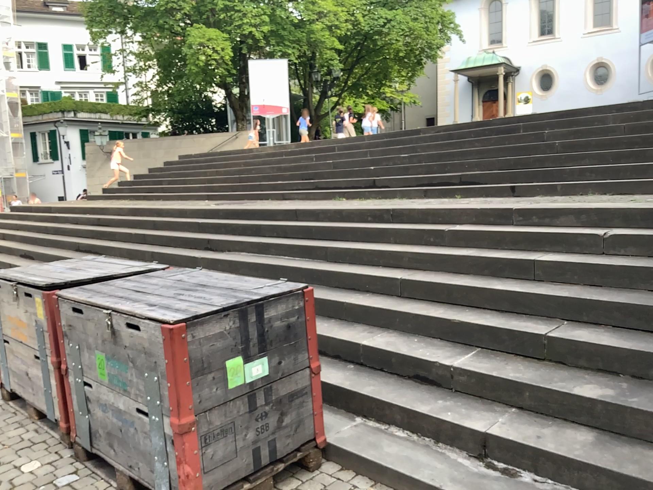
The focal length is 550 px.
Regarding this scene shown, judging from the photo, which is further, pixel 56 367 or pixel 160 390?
pixel 56 367

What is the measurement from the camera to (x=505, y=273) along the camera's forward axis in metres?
3.88

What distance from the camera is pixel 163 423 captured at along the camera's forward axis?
2426 millimetres

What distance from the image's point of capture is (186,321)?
2.26 m

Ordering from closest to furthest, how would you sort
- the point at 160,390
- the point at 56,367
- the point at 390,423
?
the point at 160,390 → the point at 390,423 → the point at 56,367

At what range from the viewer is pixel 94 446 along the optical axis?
3.09 metres

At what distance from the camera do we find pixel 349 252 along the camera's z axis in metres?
4.99

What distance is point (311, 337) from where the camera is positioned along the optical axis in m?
2.72

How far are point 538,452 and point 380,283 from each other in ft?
6.75

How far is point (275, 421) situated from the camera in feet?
8.55

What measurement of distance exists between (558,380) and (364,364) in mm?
1182

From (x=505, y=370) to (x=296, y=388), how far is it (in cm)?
117

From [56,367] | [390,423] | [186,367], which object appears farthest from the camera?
[56,367]

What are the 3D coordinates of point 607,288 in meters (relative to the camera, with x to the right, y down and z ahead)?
(1.72, 0.26, 3.29)

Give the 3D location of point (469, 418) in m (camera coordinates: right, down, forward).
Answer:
(0.74, 0.87, 2.73)

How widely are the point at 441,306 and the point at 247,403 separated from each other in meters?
1.77

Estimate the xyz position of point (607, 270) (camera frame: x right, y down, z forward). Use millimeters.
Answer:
(1797, 159, 3430)

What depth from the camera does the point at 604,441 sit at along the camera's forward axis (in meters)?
2.38

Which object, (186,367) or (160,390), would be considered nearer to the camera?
(186,367)

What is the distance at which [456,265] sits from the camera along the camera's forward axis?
4.23 m

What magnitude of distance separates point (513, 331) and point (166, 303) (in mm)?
2062

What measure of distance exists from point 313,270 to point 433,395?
2.05 meters

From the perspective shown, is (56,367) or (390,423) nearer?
(390,423)
